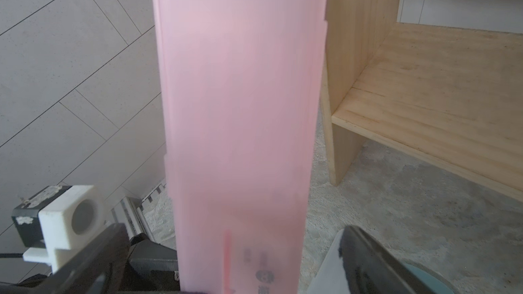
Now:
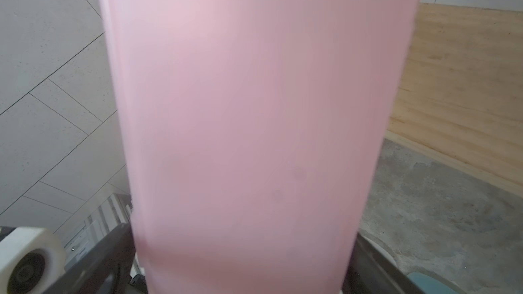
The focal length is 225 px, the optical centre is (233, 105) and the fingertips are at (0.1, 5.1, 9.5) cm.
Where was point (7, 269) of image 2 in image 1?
[72, 206]
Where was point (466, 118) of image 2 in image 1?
[429, 118]
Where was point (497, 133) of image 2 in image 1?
[452, 129]
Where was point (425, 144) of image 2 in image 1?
[395, 139]
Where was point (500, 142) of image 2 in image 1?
[455, 136]
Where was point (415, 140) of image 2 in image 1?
[386, 136]
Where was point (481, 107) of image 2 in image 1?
[441, 108]
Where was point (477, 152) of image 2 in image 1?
[436, 145]
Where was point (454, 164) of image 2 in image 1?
[419, 155]
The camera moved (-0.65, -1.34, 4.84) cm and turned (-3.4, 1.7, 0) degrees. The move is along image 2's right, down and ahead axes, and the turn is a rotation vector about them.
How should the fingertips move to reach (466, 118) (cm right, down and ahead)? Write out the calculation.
Match in image 1: (429, 118)
Lens distortion: small
Without the rotation = (429, 118) rotated by (3.4, -1.7, 0) degrees = (417, 104)
Shift in x = 417 - 466 = -49 px
Pixels from centre = 417 - 233 = 184 px
Depth = (focal length * move right - pixels from centre * move ahead) / shift = (225 * (-0.65) - 184 * 4.84) / (-49) = (-146.25 - 890.56) / (-49) = -1036.81 / (-49) = 21.2 cm
Right of the camera: about 22.1 cm
Down from the camera: about 1.1 cm
From the fingertips = (right, down, depth) - fingertips = (22.1, 1.1, 21.2) - (0.1, 5.1, 9.5) = (22.0, -4.0, 11.7) cm
Between the fingers? no
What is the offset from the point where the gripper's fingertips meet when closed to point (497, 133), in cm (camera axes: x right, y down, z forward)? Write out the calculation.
Match in image 1: (452, 129)
Lens distortion: small
Without the rotation = (452, 129) rotated by (3.4, -1.7, 0) degrees = (438, 115)
Shift in x = 438 - 497 = -59 px
Pixels from centre = 438 - 233 = 205 px
Depth = (focal length * move right - pixels from centre * move ahead) / shift = (225 * (-0.65) - 205 * 4.84) / (-59) = (-146.25 - 992.2) / (-59) = -1138.45 / (-59) = 19.3 cm
Right of the camera: about 22.7 cm
Down from the camera: about 2.2 cm
From the fingertips = (right, down, depth) - fingertips = (22.7, 2.2, 19.3) - (0.1, 5.1, 9.5) = (22.6, -2.9, 9.8) cm
Between the fingers? no
